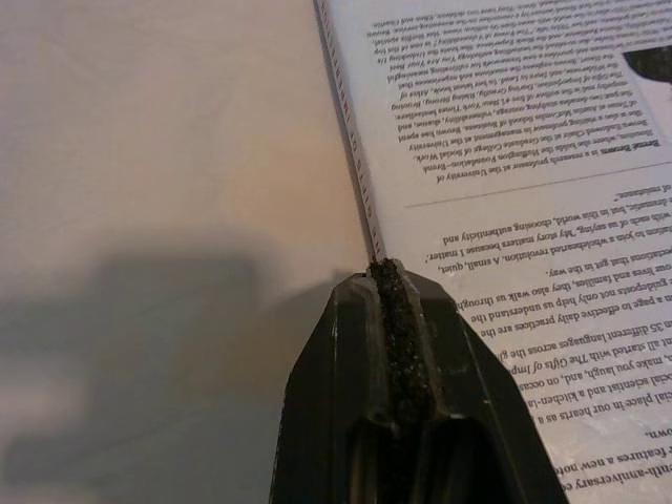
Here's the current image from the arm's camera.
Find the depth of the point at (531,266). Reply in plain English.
The point at (531,266) lies at roughly 4.6 in from the camera.
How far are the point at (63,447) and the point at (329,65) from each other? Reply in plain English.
From the point at (63,447) to the point at (329,65) it is 5.2 in.
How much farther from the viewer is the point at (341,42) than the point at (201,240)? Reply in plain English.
Compared with the point at (201,240), the point at (341,42) is farther from the lens by 0.9 in.
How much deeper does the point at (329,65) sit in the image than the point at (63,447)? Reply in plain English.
In this image, the point at (329,65) is behind the point at (63,447) by roughly 1.7 in.
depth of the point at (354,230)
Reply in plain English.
The estimated depth of the point at (354,230) from the camera is 4.8 in.
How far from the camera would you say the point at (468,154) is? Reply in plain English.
The camera is separated from the point at (468,154) by 5.0 in.
